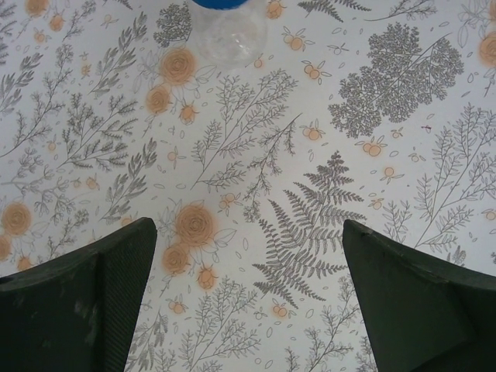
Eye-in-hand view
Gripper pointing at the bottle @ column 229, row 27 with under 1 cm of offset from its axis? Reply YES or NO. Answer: NO.
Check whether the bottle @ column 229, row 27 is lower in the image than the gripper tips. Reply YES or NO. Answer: NO.
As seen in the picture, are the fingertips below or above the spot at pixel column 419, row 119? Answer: Below.
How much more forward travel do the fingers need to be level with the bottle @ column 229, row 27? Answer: 10.0 in.
